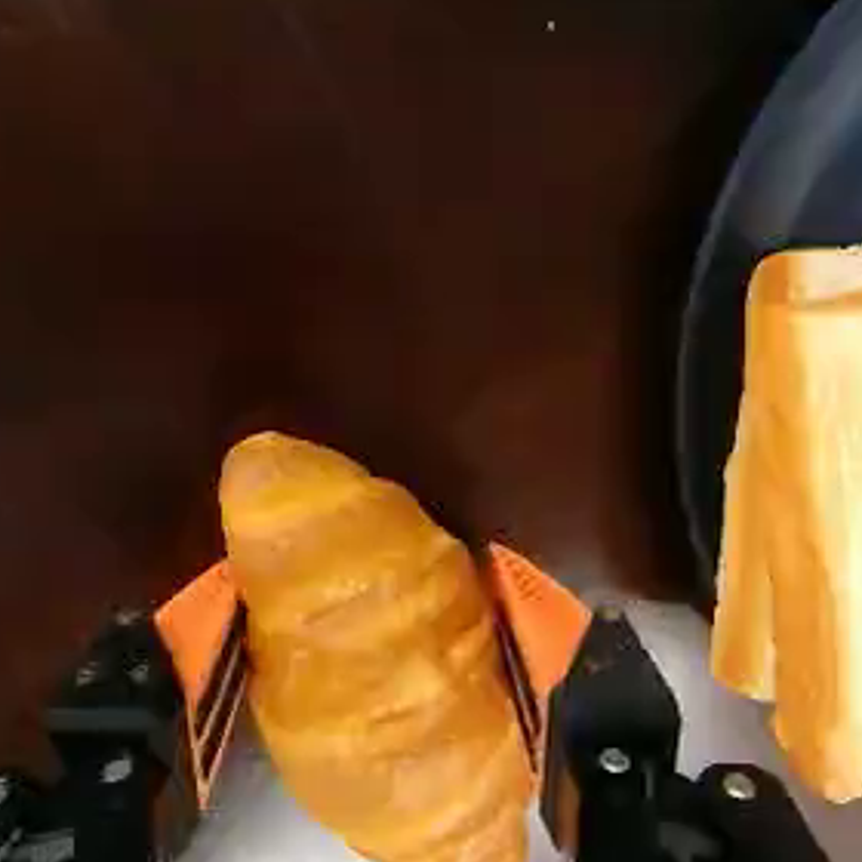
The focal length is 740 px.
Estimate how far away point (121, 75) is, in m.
0.165
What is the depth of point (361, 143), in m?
0.176
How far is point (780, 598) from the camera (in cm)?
17.2
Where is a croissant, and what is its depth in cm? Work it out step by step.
Location: (383, 703)
Endpoints: (253, 708), (498, 648)
Size in pixels = sqrt((498 - 253)**2 + (708 - 648)**2) = 252 px
True size ~ 5.7 cm
Distance = focal length * true size / size in pixels = 740 * 5.7 / 252 = 16.7 cm
